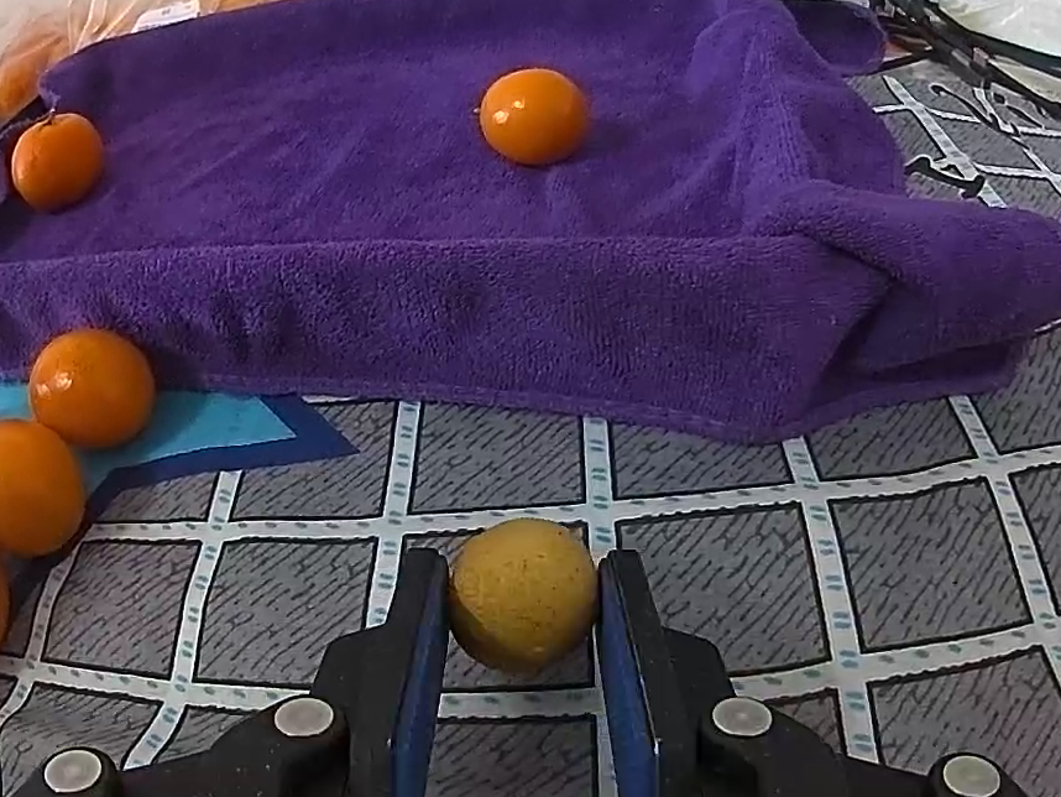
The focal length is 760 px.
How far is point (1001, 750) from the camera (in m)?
0.100
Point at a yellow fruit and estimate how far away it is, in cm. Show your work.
Pixel: (523, 610)
Opposite edges: (513, 674), (531, 518)
Size in pixels = √((531 - 513)² + (674 - 518)²) = 157 px
Physical size ≈ 2.3 cm
Distance from the camera = focal length × physical size / size in pixels = 760 × 2.3 / 157 = 11.1 cm
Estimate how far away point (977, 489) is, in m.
0.136
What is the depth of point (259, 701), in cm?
12.8
